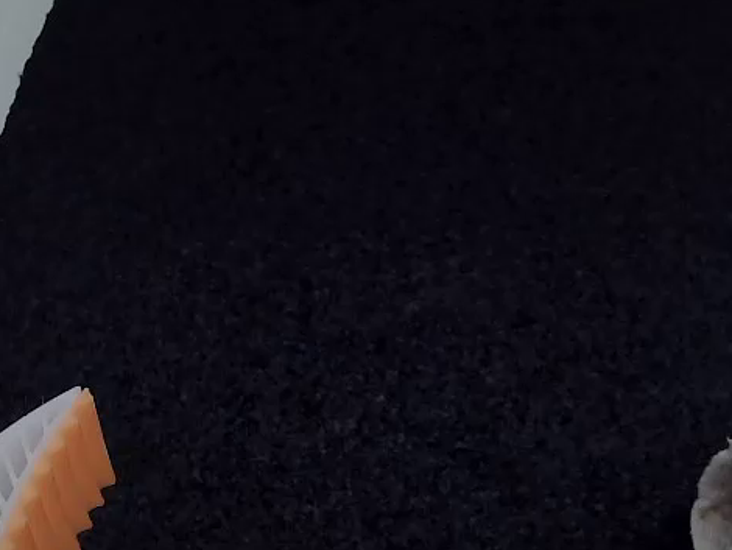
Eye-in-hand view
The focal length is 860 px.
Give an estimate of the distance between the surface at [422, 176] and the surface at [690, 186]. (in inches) Approximately 3.4 in.
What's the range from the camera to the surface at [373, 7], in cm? Approximately 32.2 cm.
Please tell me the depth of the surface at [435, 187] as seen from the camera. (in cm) Approximately 26.9 cm.
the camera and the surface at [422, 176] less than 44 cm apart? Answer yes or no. Yes.
